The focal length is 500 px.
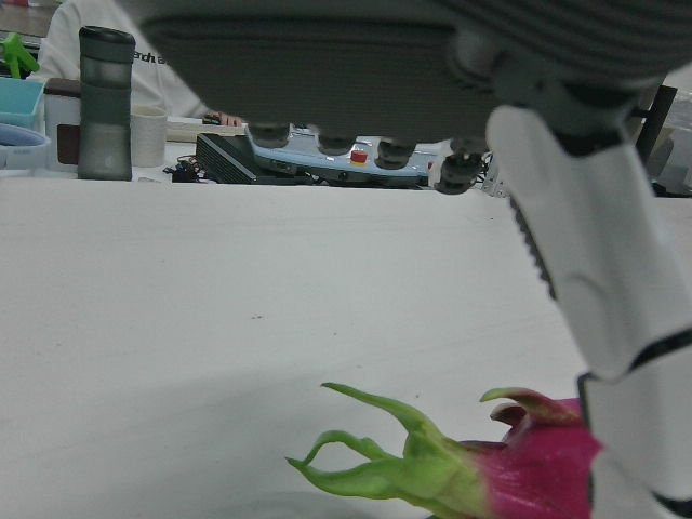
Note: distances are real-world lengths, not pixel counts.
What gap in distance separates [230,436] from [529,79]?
0.292 meters

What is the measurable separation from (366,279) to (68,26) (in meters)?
1.309

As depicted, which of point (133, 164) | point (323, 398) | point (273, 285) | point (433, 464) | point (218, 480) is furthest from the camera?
point (133, 164)

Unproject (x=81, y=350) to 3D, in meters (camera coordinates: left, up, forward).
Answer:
(0.185, -0.065, 0.347)

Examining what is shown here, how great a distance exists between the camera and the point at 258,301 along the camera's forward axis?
17.74 inches

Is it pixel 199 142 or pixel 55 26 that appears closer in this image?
pixel 199 142

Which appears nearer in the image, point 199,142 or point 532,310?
point 532,310

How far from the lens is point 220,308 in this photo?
42.7cm

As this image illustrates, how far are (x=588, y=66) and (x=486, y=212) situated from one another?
795 mm

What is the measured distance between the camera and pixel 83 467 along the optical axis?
270 millimetres

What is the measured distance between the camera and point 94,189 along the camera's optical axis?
0.583 metres

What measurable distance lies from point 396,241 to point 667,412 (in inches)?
22.28

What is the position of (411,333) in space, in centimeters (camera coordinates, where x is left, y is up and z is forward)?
(-5.8, -7.0, 45.7)

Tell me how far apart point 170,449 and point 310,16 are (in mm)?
279

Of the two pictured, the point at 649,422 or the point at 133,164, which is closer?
the point at 649,422

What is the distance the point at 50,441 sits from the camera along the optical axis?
0.279 meters

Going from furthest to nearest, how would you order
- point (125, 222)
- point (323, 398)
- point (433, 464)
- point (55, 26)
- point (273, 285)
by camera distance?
1. point (55, 26)
2. point (125, 222)
3. point (273, 285)
4. point (323, 398)
5. point (433, 464)

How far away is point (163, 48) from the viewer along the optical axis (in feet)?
0.282

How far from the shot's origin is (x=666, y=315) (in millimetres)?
75

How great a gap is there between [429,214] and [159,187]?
1.269ft

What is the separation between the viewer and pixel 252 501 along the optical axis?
0.898 ft

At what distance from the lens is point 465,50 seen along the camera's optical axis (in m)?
0.080

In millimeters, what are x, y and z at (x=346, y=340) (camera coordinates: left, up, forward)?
(1, -70, 427)
